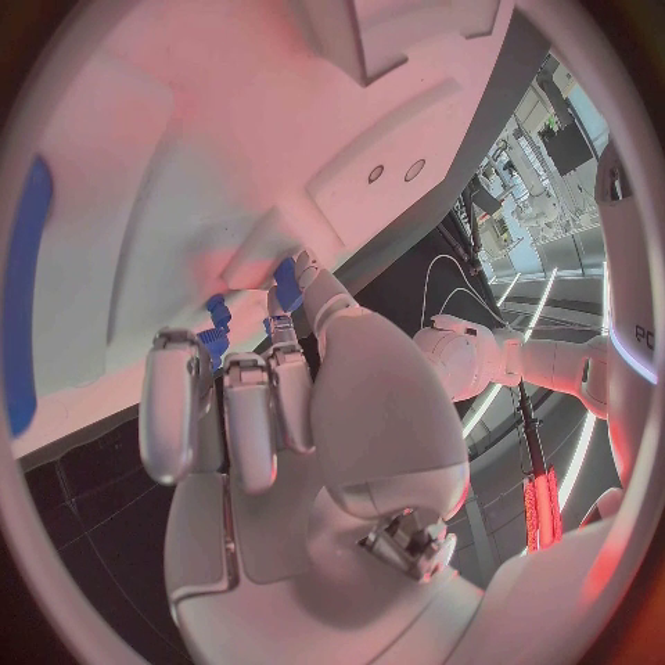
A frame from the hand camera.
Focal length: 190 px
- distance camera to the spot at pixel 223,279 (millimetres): 105
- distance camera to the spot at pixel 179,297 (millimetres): 88
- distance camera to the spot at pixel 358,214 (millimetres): 138
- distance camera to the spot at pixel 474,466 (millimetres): 2129
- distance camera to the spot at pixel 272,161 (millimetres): 64
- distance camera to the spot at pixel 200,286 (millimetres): 96
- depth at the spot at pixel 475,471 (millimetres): 2041
